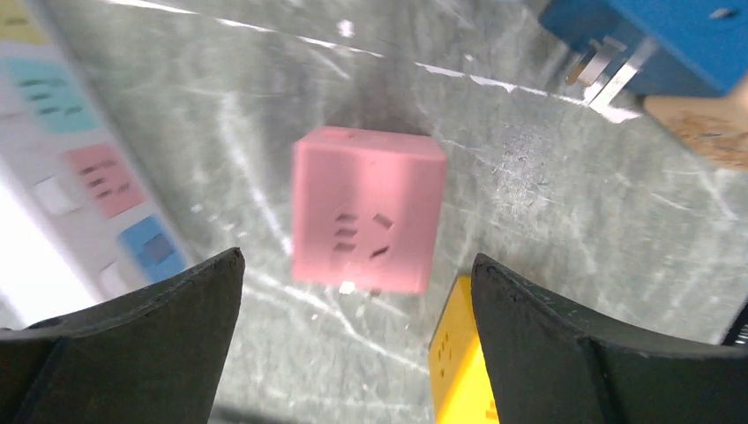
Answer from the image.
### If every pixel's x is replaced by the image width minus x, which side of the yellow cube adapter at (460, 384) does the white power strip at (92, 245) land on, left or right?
right

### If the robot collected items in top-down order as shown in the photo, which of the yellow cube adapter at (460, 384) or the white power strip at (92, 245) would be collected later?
the yellow cube adapter

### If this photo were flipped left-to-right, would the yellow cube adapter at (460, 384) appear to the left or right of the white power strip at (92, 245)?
left

